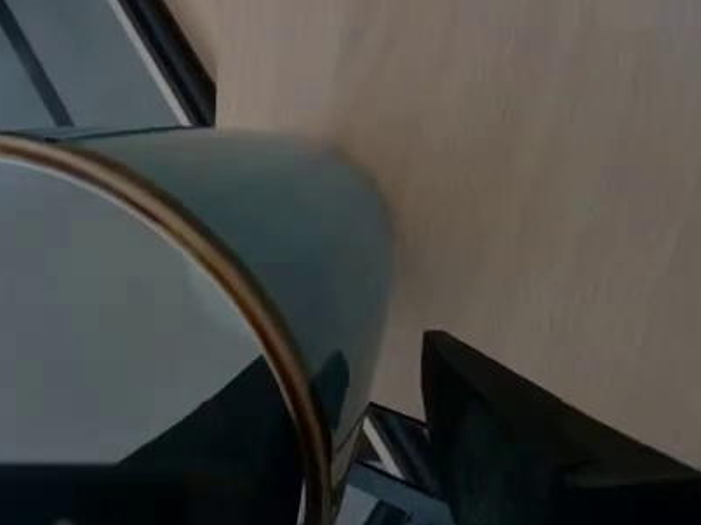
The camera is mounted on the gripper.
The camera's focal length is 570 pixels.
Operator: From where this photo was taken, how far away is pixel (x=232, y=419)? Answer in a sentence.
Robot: Its depth is about 2.7 inches.
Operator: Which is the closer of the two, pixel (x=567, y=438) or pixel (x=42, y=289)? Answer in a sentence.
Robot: Pixel (x=567, y=438) is nearer the lens.
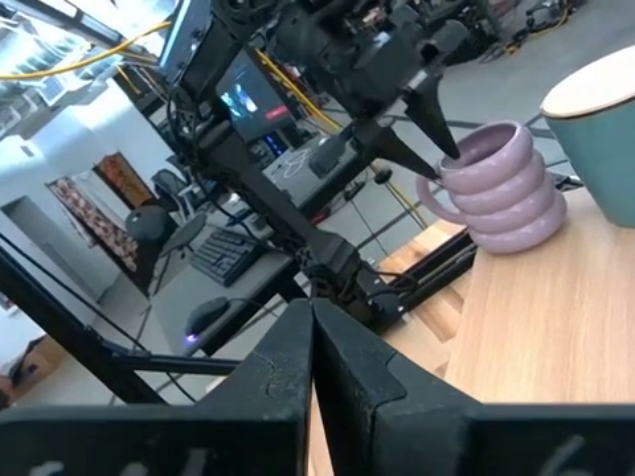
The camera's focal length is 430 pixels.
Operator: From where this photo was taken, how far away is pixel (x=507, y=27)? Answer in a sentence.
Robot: Its depth is about 168.6 inches.
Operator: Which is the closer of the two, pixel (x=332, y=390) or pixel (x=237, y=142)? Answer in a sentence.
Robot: Pixel (x=332, y=390) is nearer the lens.
